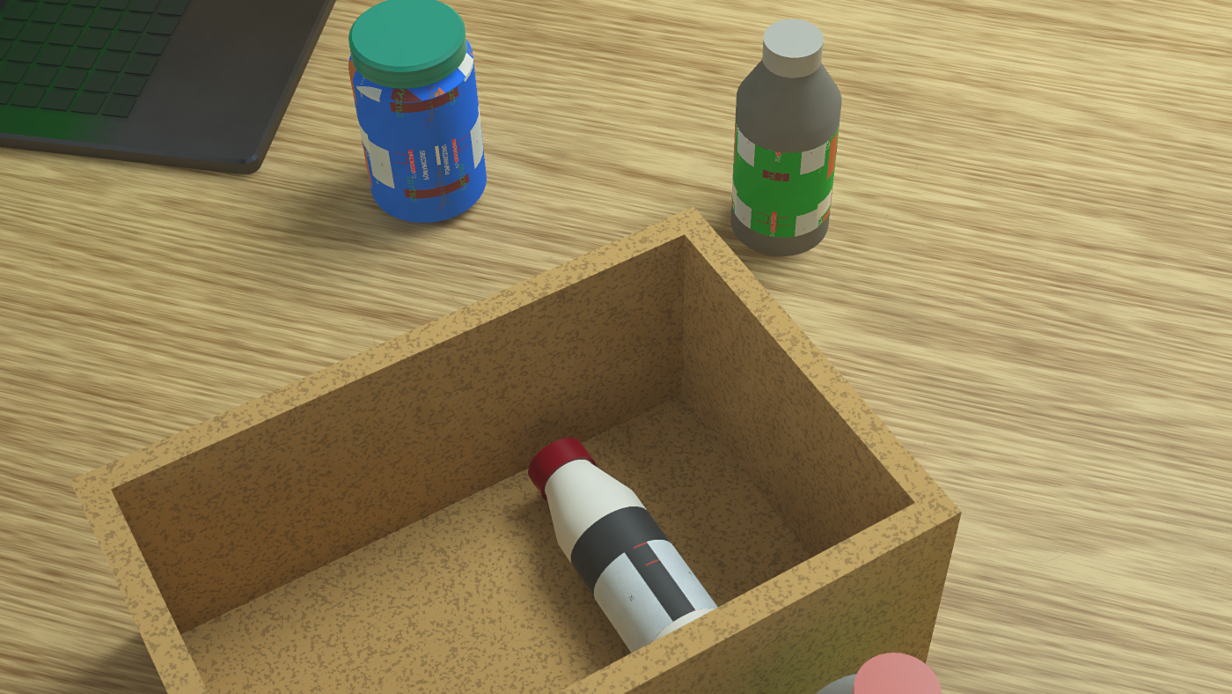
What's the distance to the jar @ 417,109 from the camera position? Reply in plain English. The jar @ 417,109 sits 87.1 cm from the camera.
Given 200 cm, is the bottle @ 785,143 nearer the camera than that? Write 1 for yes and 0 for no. 1
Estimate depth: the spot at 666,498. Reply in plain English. The spot at 666,498 sits 81.4 cm from the camera.
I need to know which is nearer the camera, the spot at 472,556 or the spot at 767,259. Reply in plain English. Out of the spot at 472,556 and the spot at 767,259, closest to the camera is the spot at 472,556.
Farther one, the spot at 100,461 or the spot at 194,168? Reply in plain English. As for the spot at 100,461 and the spot at 194,168, the farther away is the spot at 194,168.
